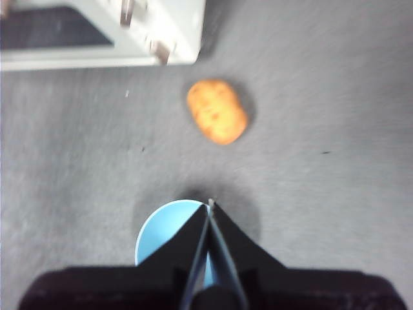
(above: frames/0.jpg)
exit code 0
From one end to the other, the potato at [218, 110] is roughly 8.8 cm.
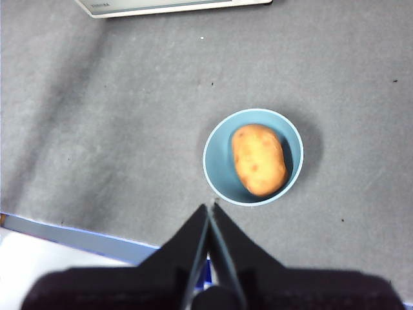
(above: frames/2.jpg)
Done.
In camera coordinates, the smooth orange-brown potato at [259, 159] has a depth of 33.6 cm.
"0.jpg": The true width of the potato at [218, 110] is 6.1 cm.
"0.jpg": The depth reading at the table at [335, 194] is 34.4 cm.
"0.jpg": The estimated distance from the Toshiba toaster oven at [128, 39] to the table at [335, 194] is 31.3 cm.
